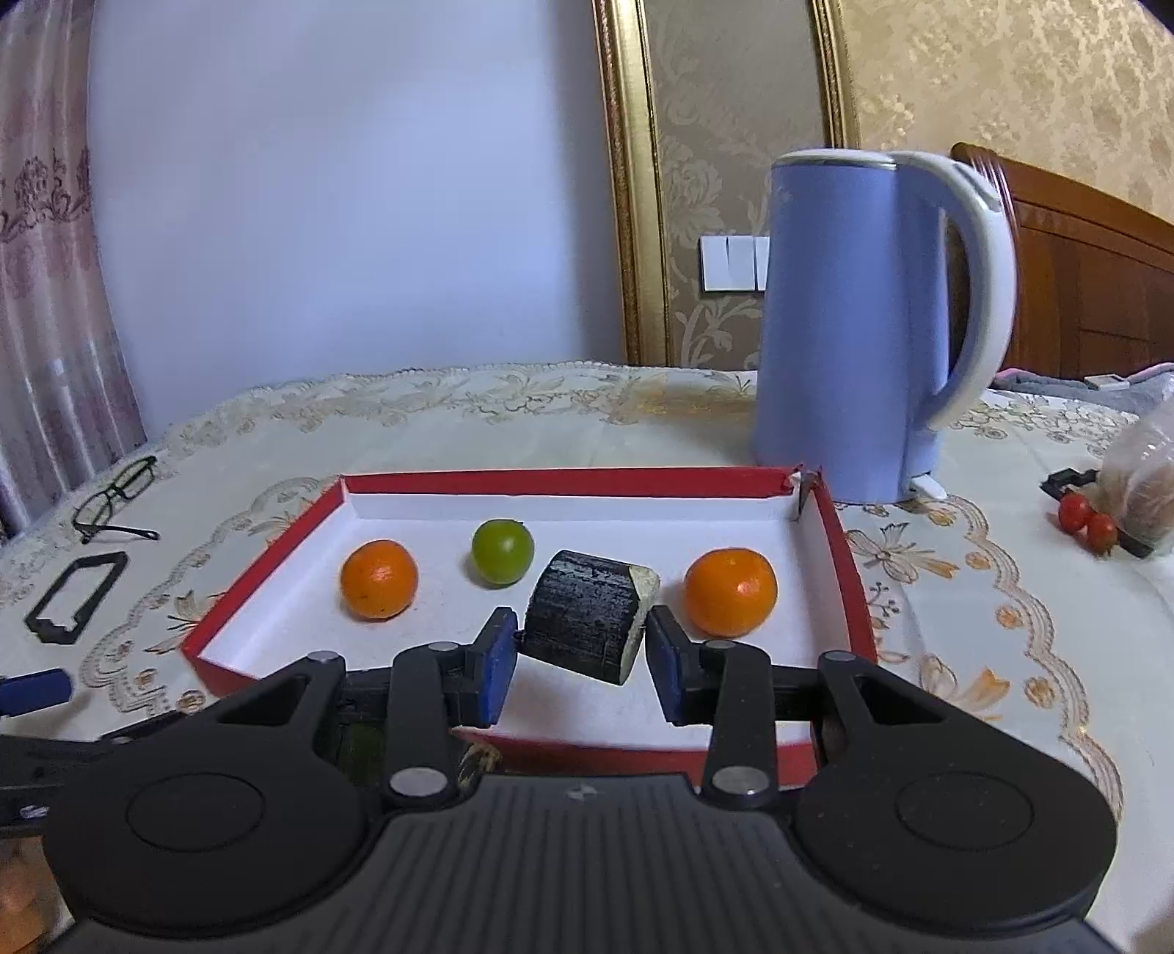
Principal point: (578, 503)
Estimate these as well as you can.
Could you estimate the x, y, z coordinates of the blue kettle relative to the camera? I'd like them in mm, and the axes are x right, y down, z forward.
=> [174, -96, 291]
Relative to the camera, where is the green lime? Axes are x right, y down, z forward; units are mm.
=> [-39, 33, 285]
